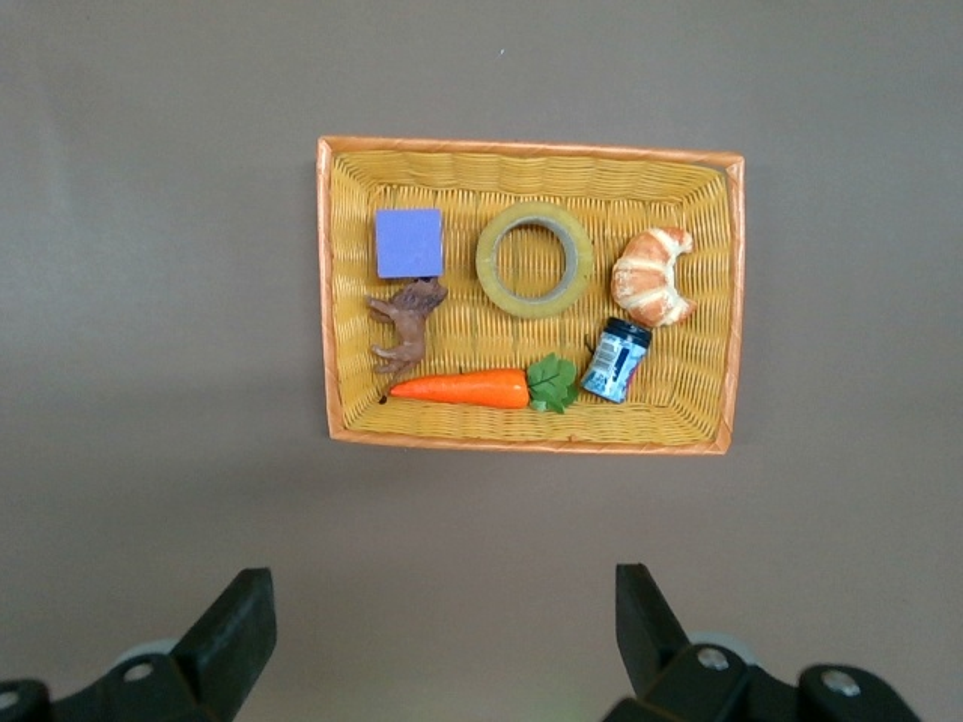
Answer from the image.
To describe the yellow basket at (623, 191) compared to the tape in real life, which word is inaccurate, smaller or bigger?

Smaller

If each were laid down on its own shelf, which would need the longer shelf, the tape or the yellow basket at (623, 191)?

The yellow basket

